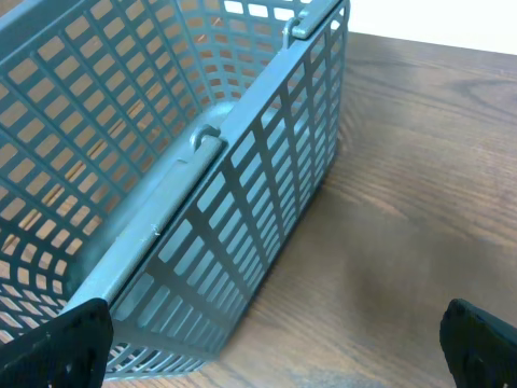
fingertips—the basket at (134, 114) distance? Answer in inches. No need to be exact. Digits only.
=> 17
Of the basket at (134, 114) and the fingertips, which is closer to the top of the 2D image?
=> the basket at (134, 114)
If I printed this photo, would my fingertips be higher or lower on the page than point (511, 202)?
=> lower
